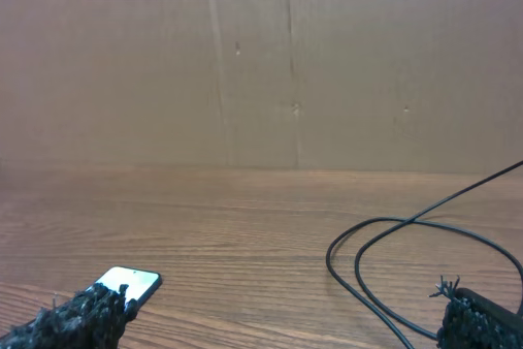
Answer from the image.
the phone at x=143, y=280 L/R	left
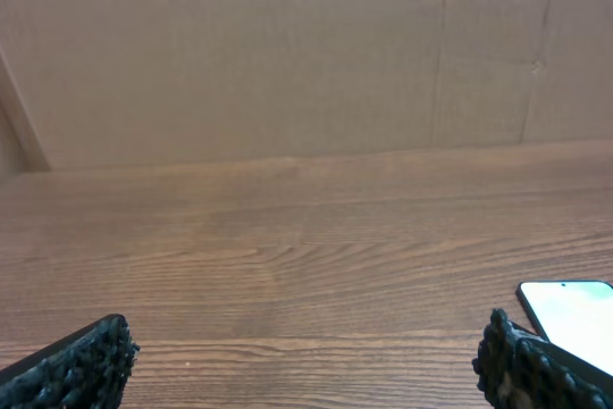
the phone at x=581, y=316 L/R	right
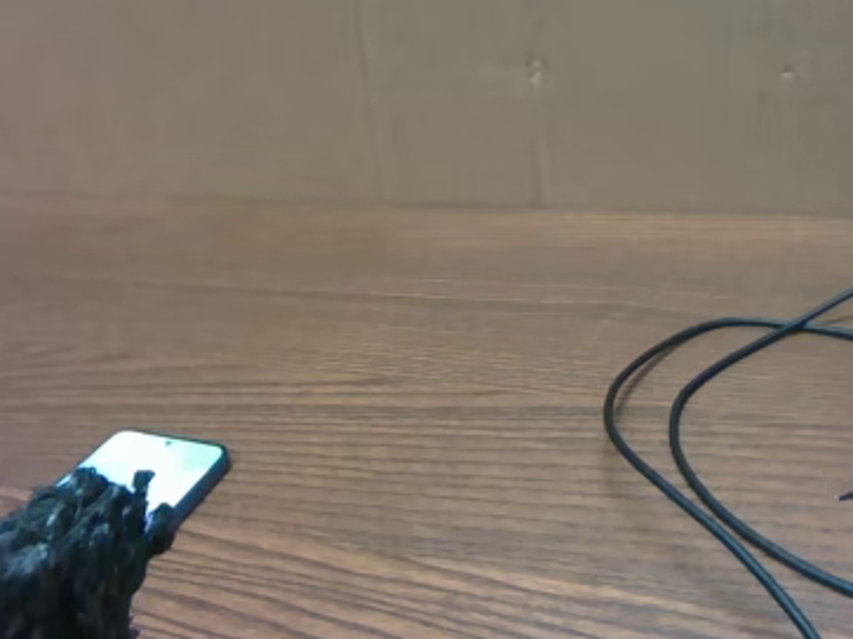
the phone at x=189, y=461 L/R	left
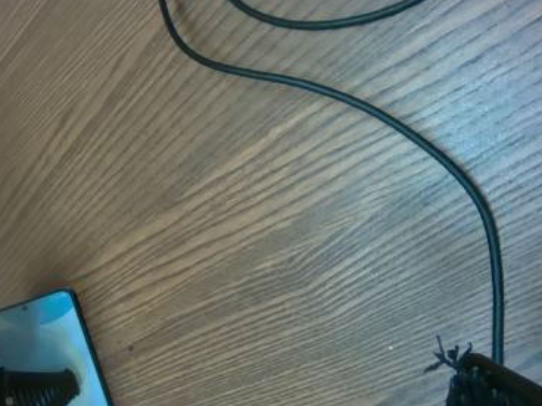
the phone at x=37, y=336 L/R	left
